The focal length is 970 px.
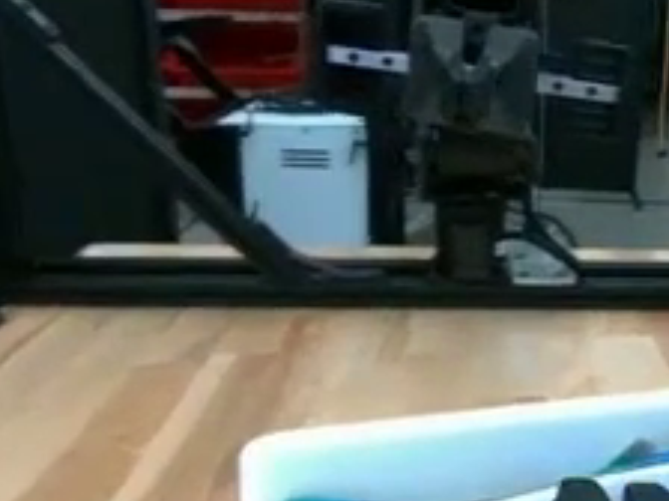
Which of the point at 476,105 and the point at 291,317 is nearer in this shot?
the point at 476,105

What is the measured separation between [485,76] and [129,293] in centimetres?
37.8

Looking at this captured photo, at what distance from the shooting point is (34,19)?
2.447 feet

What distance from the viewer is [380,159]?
2197 mm

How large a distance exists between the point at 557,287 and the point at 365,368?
0.625ft

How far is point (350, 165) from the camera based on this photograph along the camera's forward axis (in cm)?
216.8

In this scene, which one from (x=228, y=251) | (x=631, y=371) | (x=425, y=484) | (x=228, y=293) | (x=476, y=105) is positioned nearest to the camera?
(x=425, y=484)

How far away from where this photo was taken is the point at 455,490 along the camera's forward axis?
0.436 meters

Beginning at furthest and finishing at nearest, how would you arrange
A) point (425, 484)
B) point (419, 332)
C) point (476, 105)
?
point (419, 332)
point (476, 105)
point (425, 484)

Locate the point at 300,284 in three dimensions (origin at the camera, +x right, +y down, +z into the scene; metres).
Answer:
(-0.024, 0.028, 0.770)

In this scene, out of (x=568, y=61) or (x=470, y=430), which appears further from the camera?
(x=568, y=61)

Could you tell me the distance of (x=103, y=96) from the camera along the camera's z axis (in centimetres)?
74.7

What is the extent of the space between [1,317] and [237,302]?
16.8cm

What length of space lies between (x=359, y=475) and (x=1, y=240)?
45.4cm

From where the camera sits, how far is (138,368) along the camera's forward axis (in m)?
0.658

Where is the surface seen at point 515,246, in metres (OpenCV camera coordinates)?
(0.149, -0.004, 0.790)

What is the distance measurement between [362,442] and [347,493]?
0.023m

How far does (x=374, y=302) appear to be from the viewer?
29.97 inches

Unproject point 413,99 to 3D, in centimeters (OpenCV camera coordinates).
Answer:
(4.8, -8.7, 57.4)

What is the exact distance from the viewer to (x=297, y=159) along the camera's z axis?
2178mm

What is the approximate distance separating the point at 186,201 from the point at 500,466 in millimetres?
395

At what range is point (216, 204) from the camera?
0.763m
